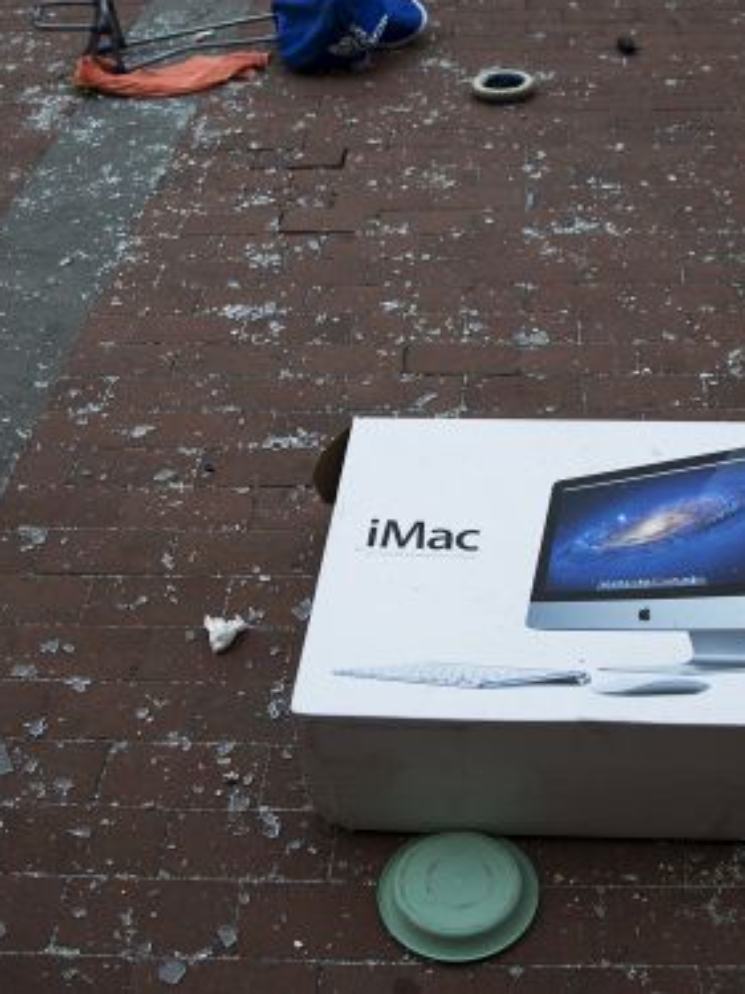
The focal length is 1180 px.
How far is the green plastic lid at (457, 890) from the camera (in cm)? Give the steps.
Opposite edges: (375, 898), (540, 898)
Physical span: about 30.6 cm
Span in pixels = 540 - 375 = 165 px
Depth = focal length * physical span / span in pixels = 1180 * 30.6 / 165 = 218.8 cm
